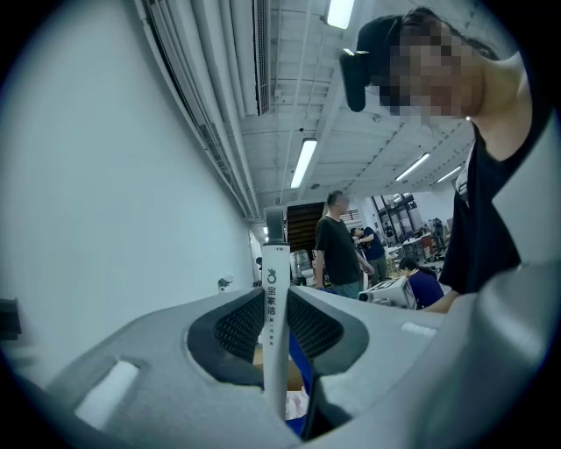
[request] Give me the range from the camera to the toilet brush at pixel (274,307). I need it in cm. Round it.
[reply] Around 10 cm.
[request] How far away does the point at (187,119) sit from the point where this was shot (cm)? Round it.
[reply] Somewhere near 90 cm.
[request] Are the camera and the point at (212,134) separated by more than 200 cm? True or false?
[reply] false
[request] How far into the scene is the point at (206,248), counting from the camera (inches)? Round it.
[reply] Somewhere near 52 in.
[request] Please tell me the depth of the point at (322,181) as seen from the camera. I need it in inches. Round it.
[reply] It's roughly 128 in from the lens.
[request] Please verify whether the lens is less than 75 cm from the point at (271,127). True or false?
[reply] false
